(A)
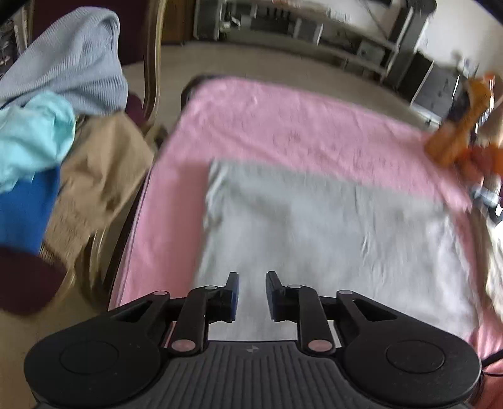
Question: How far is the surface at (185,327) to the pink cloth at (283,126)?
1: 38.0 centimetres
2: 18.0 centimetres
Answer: 1

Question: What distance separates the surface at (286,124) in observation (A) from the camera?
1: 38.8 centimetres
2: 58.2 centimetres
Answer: 1

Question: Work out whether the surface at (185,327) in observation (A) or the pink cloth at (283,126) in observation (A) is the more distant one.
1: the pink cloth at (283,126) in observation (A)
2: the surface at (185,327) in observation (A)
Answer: 1

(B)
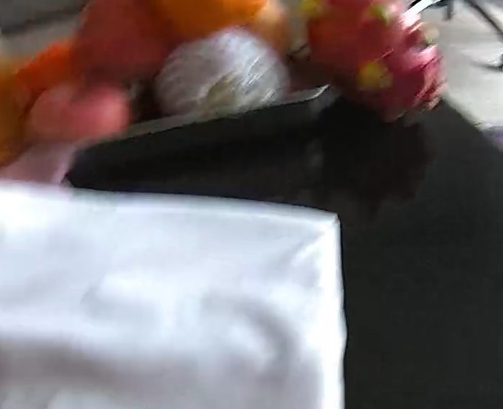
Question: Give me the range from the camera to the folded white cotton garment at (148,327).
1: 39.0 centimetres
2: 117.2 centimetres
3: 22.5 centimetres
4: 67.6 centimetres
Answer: 3

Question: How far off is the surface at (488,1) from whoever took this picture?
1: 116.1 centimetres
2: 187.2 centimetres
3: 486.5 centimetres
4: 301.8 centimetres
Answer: 2

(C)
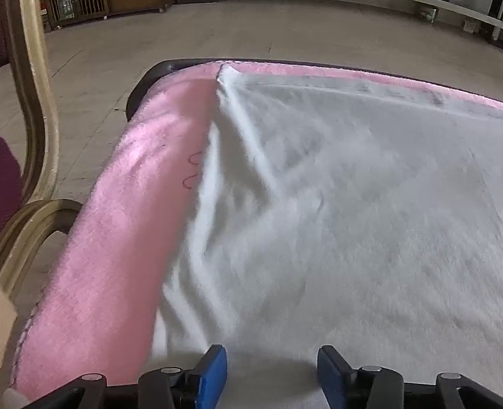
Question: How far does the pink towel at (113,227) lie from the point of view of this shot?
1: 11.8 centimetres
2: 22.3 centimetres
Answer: 2

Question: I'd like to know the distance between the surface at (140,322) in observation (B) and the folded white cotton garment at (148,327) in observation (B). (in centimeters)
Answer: 0.5 centimetres.

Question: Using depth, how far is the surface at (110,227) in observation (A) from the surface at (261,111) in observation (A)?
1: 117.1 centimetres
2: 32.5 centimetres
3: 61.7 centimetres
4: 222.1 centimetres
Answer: 2

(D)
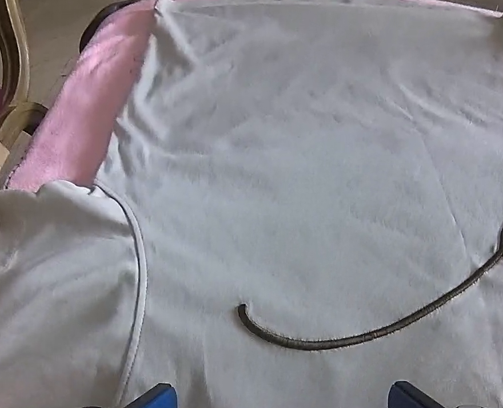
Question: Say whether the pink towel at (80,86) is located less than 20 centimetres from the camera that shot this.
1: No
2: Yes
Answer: 1

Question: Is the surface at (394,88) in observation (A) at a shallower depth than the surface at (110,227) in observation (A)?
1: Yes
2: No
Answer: 2

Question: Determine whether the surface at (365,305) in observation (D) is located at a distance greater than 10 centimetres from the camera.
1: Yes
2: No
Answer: 1

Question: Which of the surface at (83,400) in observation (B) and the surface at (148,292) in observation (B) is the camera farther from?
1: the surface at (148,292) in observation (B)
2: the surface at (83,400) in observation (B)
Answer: 1

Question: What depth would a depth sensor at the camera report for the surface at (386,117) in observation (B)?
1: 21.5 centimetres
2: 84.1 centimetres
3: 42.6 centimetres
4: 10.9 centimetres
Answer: 3

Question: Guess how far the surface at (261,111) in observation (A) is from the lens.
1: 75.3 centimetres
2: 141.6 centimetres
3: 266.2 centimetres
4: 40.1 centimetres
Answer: 4

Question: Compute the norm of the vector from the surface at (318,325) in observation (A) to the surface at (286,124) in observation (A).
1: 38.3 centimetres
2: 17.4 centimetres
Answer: 1

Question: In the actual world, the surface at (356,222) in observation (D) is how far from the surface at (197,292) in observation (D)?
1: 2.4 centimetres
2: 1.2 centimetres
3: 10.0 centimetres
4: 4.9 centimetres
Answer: 3

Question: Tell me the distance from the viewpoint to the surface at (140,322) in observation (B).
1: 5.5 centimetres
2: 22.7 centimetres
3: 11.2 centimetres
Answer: 2

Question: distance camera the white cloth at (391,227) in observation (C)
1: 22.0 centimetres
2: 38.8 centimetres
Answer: 1

